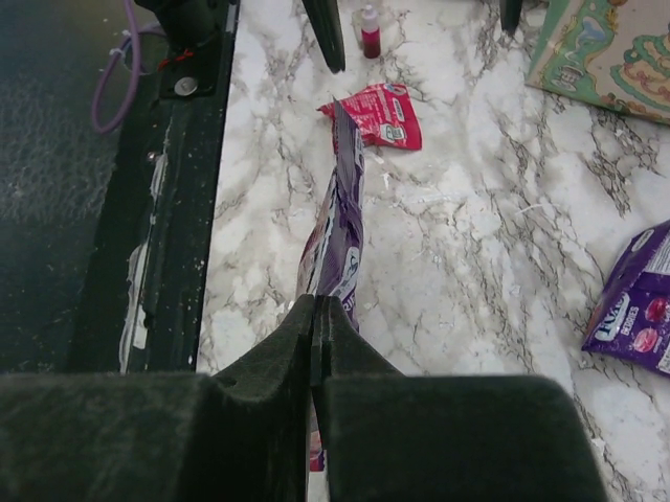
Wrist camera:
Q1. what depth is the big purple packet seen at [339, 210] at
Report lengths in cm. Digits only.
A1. 16.7

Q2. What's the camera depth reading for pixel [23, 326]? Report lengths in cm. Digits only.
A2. 39.5

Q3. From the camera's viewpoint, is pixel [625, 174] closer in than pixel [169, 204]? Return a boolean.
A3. True

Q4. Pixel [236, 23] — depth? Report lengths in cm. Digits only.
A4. 53.9

